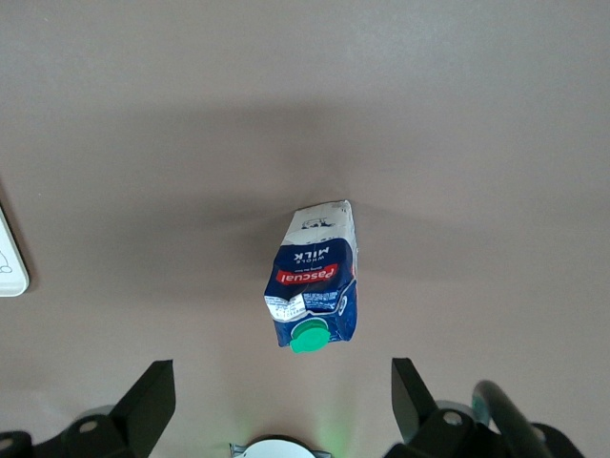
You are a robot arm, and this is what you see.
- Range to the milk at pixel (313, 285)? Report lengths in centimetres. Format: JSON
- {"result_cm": 31}
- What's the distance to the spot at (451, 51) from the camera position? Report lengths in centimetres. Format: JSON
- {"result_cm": 40}
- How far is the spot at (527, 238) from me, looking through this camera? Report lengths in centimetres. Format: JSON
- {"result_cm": 47}
